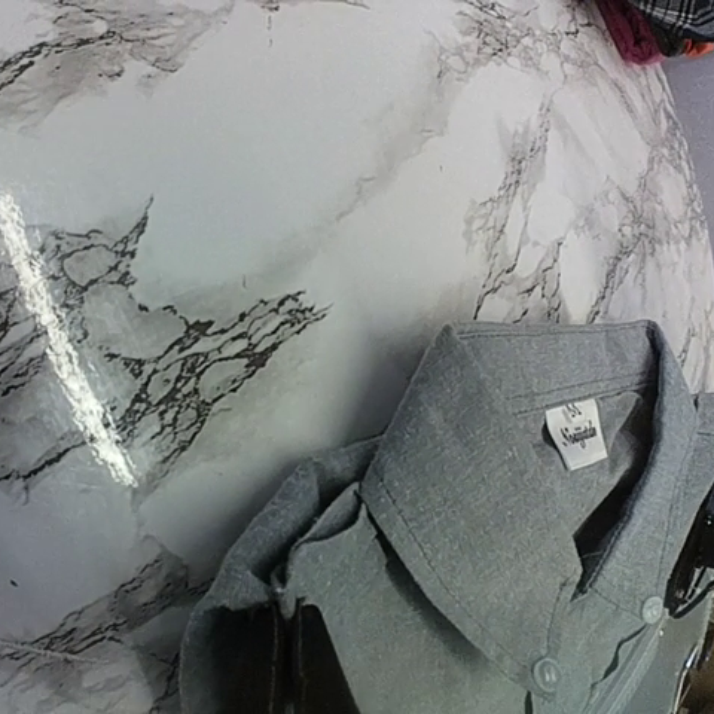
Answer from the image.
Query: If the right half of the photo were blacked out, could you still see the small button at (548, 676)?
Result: no
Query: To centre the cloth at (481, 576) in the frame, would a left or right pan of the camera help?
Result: right
